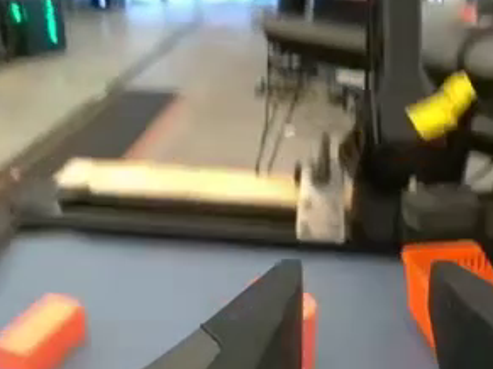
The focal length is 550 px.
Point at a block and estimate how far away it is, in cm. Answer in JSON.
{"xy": [34, 344], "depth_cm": 38.2}
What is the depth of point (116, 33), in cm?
517.6
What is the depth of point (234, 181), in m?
0.676
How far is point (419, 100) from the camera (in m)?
0.496
